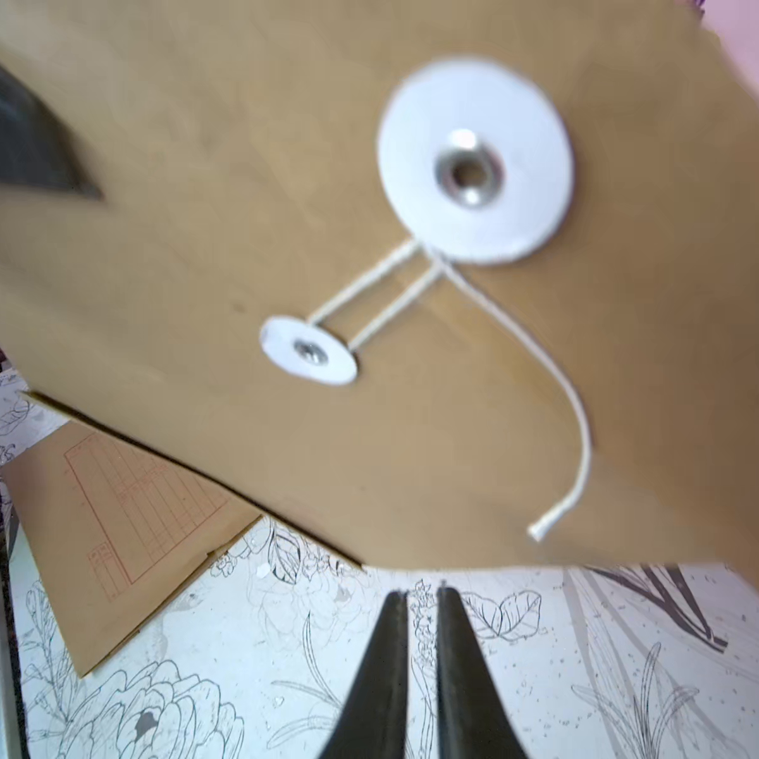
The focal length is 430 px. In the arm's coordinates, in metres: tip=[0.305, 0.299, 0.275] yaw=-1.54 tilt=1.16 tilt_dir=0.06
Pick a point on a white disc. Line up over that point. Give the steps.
White disc: at (475, 159)
Going straight down, the gripper lands at: (450, 708)
Error right in the image ≈ 0.012 m
Error up in the image ≈ 0.035 m
Image right, in the arm's axes = (cos(yaw), sin(yaw)) = (cos(-1.54), sin(-1.54)) = (0.031, -1.000)
Image up, in the arm's axes = (-sin(yaw), cos(yaw)) = (1.000, 0.031)
Move = error right · image right + error up · image up = 0.012 · (0.031, -1.000) + 0.035 · (1.000, 0.031) = (0.035, -0.011) m
Target = tip + move = (0.305, 0.299) + (0.035, -0.011) = (0.340, 0.288) m
Distance to move = √(0.035² + (-0.011)²) = 0.037 m
Lined up before the move (within 0.02 m)? 0.037 ≥ 0.02, so no
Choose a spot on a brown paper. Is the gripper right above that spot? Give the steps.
Brown paper: at (129, 523)
Going straight down, the gripper lands at: (450, 708)
Error right in the image ≈ -0.287 m
Error up in the image ≈ 0.127 m
Image right, in the arm's axes = (cos(yaw), sin(yaw)) = (cos(-1.54), sin(-1.54)) = (0.031, -1.000)
Image up, in the arm's axes = (-sin(yaw), cos(yaw)) = (1.000, 0.031)
Move = error right · image right + error up · image up = -0.287 · (0.031, -1.000) + 0.127 · (1.000, 0.031) = (0.118, 0.291) m
Target = tip + move = (0.305, 0.299) + (0.118, 0.291) = (0.423, 0.590) m
Distance to move = √(0.118² + 0.291²) = 0.314 m
Lined up (within 0.02 m)? 0.314 ≥ 0.02, so no
